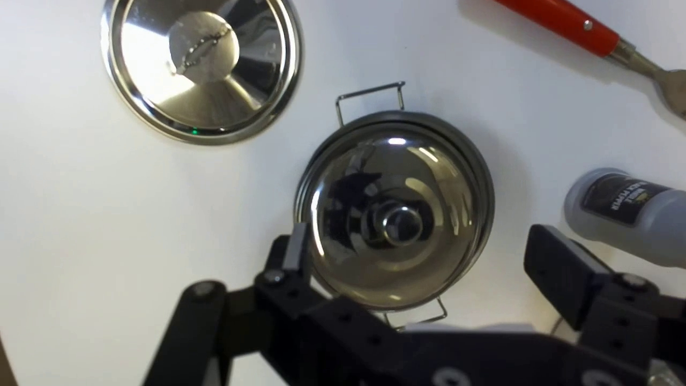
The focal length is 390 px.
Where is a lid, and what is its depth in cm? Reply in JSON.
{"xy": [203, 54], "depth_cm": 20.7}
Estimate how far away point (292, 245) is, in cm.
13.9
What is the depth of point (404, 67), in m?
0.216
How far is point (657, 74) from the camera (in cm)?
21.7
